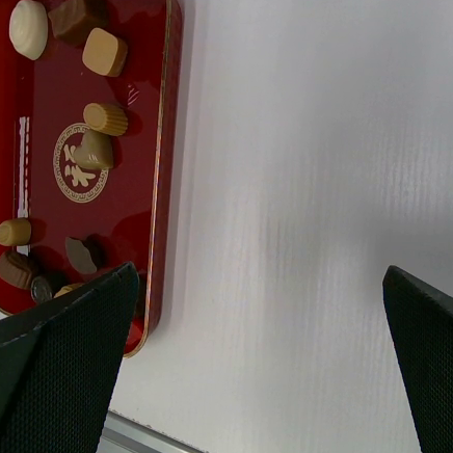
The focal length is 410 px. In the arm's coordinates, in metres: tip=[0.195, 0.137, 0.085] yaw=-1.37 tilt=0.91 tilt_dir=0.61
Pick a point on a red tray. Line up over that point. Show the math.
Red tray: pixel (34, 101)
Spot straight below the gripper: (323, 252)
Offset right in the picture: about -0.220 m
Offset up in the picture: about 0.099 m
Picture right, in the arm's axes = (cos(yaw), sin(yaw)) = (cos(-1.37), sin(-1.37)) = (0.199, -0.980)
Picture up, in the arm's axes = (-sin(yaw), cos(yaw)) = (0.980, 0.199)
Move = offset right * picture right + offset up * picture up = -0.220 * (0.199, -0.980) + 0.099 * (0.980, 0.199) = (0.053, 0.235) m
Target = tip + move = (0.195, 0.137) + (0.053, 0.235) = (0.248, 0.372) m
Distance to move = sqrt(0.053^2 + 0.235^2) = 0.241 m
Lined up to begin with (within 0.02 m)? 0.241 >= 0.02, so no
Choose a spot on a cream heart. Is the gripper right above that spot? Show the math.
Cream heart: pixel (92, 155)
Spot straight below the gripper: (323, 252)
Offset right in the picture: about -0.149 m
Offset up in the picture: about 0.056 m
Picture right, in the arm's axes = (cos(yaw), sin(yaw)) = (cos(-1.37), sin(-1.37)) = (0.199, -0.980)
Picture up, in the arm's axes = (-sin(yaw), cos(yaw)) = (0.980, 0.199)
Move = offset right * picture right + offset up * picture up = -0.149 * (0.199, -0.980) + 0.056 * (0.980, 0.199) = (0.025, 0.157) m
Target = tip + move = (0.195, 0.137) + (0.025, 0.157) = (0.220, 0.294) m
Distance to move = sqrt(0.025^2 + 0.157^2) = 0.159 m
Lined up (within 0.02 m)? 0.159 >= 0.02, so no
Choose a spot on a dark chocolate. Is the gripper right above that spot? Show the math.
Dark chocolate: pixel (79, 15)
Spot straight below the gripper: (323, 252)
Offset right in the picture: about -0.150 m
Offset up in the picture: about 0.141 m
Picture right, in the arm's axes = (cos(yaw), sin(yaw)) = (cos(-1.37), sin(-1.37)) = (0.199, -0.980)
Picture up, in the arm's axes = (-sin(yaw), cos(yaw)) = (0.980, 0.199)
Move = offset right * picture right + offset up * picture up = -0.150 * (0.199, -0.980) + 0.141 * (0.980, 0.199) = (0.108, 0.175) m
Target = tip + move = (0.195, 0.137) + (0.108, 0.175) = (0.303, 0.312) m
Distance to move = sqrt(0.108^2 + 0.175^2) = 0.206 m
Lined up (within 0.02 m)? 0.206 >= 0.02, so no
